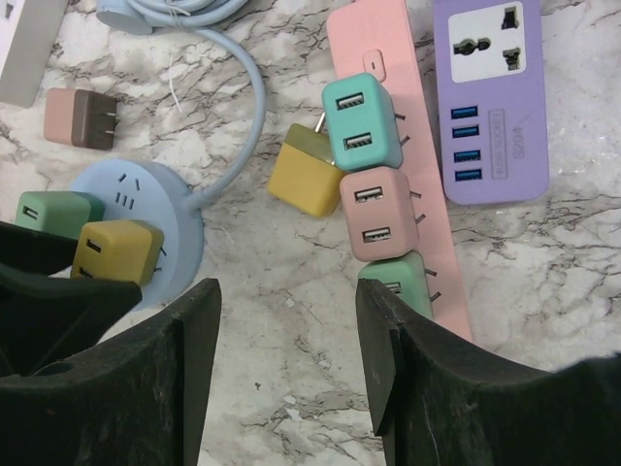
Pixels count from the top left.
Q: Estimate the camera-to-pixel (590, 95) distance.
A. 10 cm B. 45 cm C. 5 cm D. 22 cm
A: D. 22 cm
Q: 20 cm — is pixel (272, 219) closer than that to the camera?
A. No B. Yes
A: A. No
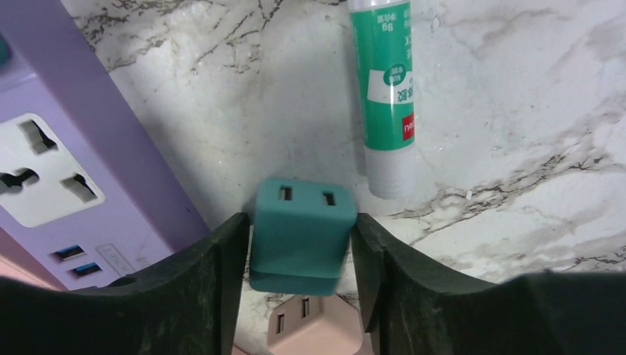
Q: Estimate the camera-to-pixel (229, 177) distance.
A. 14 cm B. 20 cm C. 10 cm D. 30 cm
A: A. 14 cm
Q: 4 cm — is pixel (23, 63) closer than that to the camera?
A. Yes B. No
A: B. No
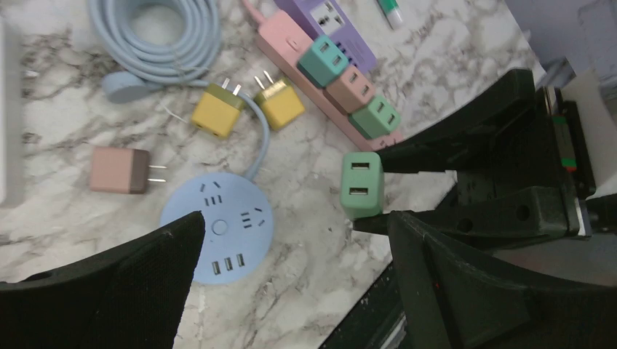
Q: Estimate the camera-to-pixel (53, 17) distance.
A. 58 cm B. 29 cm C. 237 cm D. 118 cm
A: B. 29 cm
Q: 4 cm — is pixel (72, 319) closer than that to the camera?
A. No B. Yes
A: A. No
